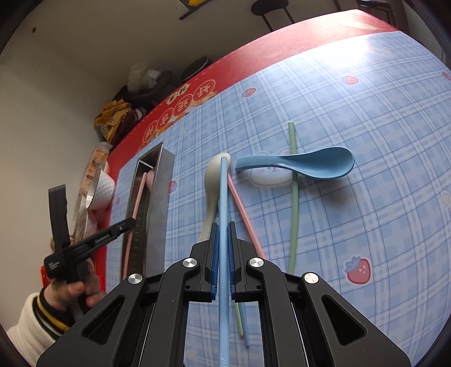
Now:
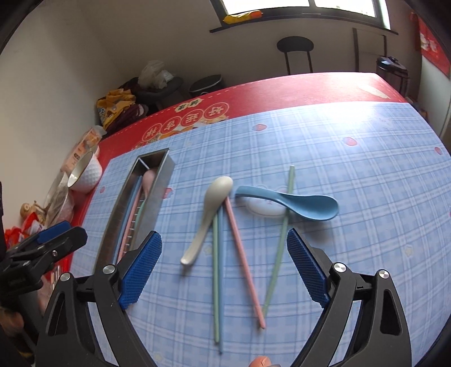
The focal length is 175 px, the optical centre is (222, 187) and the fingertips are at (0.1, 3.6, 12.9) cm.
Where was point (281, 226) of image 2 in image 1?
[291, 194]
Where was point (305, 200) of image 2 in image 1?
[313, 157]
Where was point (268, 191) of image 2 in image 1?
[269, 157]
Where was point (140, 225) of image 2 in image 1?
[149, 226]
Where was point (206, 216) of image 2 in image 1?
[210, 201]
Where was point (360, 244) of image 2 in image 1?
[389, 198]
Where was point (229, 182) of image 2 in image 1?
[226, 158]
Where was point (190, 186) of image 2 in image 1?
[191, 173]
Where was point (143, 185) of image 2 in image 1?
[147, 185]
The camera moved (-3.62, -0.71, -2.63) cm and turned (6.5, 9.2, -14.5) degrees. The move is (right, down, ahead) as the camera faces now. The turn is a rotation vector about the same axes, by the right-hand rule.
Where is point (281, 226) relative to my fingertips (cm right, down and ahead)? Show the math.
Match in image 1: (291, 194)
Lens distortion: small
With the camera's turn undone = (291, 194) rotated by (-6.5, -9.2, 14.5) degrees = (255, 226)
Parallax in x = 255 − 281 = -26 px
Pixels from centre = 255 − 222 = 33 px
Depth = (focal length × move right − pixels from centre × move ahead) ÷ parallax = (175 × (-3.62) − 33 × (-2.63)) ÷ (-26) = (-633.5 − (-86.79)) ÷ (-26) = -546.71 ÷ (-26) = 21.0 cm
Right of the camera ≈ 7.5 cm
Down from the camera ≈ 4.9 cm
Offset = (right, down, depth) − fingertips = (7.5, 4.9, 21.0) − (0.1, 3.6, 12.9) = (7.4, 1.3, 8.1) cm
Between the fingers? no
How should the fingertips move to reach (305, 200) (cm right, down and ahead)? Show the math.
Match in image 1: (313, 157)
Lens distortion: large, but it mostly cancels out here
With the camera's turn undone = (313, 157) rotated by (-6.5, -9.2, 14.5) degrees = (281, 197)
Parallax in x = 281 − 305 = -24 px
Pixels from centre = 281 − 222 = 59 px
Depth = (focal length × move right − pixels from centre × move ahead) ÷ parallax = (175 × (-3.62) − 59 × (-2.63)) ÷ (-24) = (-633.5 − (-155.17)) ÷ (-24) = -478.33 ÷ (-24) = 19.9 cm
Right of the camera ≈ 10.3 cm
Down from the camera ≈ 1.6 cm
Offset = (right, down, depth) − fingertips = (10.3, 1.6, 19.9) − (0.1, 3.6, 12.9) = (10.2, -2.0, 7.0) cm
Between the fingers? no
